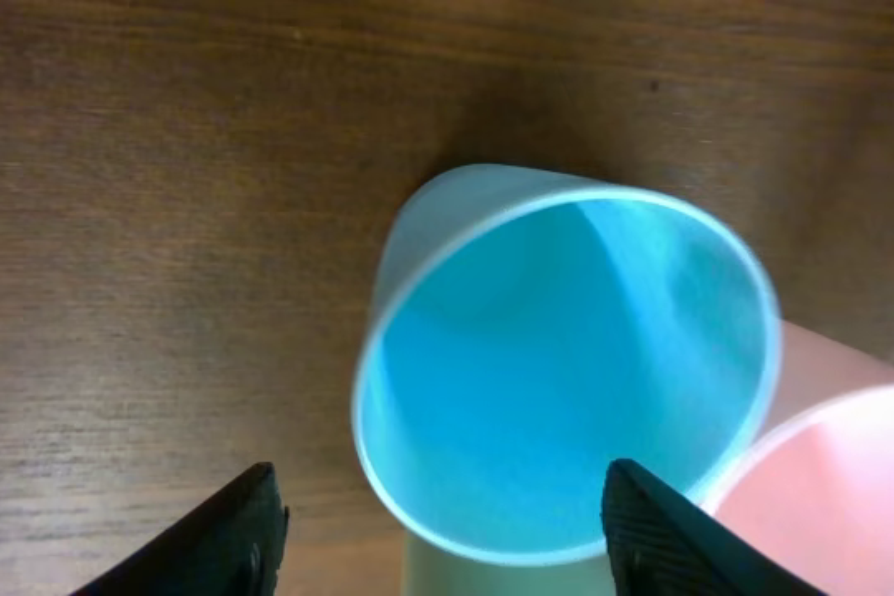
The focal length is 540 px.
how far is the pink cup at (861, 482) away from the gripper tips

approx. 125 mm

Sideways, where's the blue cup at (563, 381) compared to the fingertips?

33 mm to the right

How far is the blue cup at (563, 381) in front of your fingers, counting only the gripper's forward direction?

approx. 55 mm

